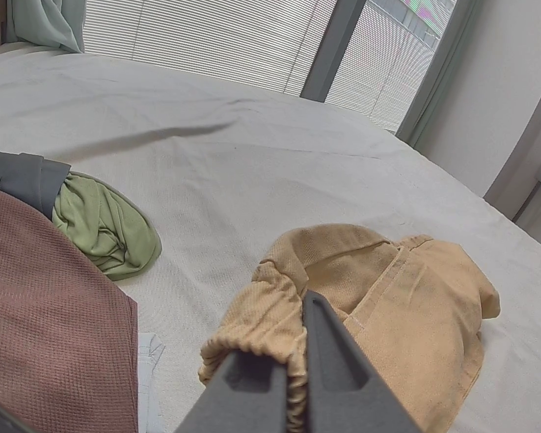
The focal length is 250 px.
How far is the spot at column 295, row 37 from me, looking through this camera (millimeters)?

Along the camera's viewing axis, the spot at column 295, row 37 is 1153 millimeters out.

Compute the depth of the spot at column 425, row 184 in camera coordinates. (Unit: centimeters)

From the viewpoint of this photo, the spot at column 425, row 184 is 79.3 centimeters away.

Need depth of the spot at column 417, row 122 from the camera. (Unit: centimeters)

In camera coordinates, the spot at column 417, row 122 has a depth of 175.8 centimeters.

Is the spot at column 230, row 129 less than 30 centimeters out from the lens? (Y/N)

N

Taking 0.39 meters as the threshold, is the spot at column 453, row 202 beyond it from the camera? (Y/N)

Y

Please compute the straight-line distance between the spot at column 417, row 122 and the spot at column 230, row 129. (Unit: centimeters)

The vector from the spot at column 417, row 122 to the spot at column 230, row 129 has a length of 180.2 centimeters.

